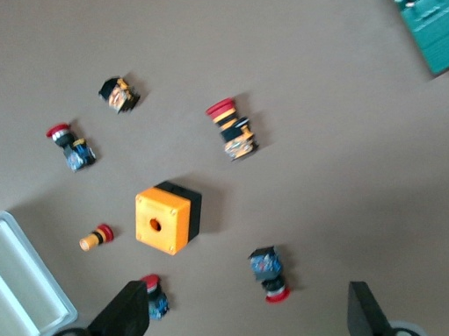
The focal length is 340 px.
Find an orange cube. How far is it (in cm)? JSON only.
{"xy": [166, 218], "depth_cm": 47.5}
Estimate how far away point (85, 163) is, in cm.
56.4
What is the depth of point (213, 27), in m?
0.429
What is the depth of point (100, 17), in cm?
48.4
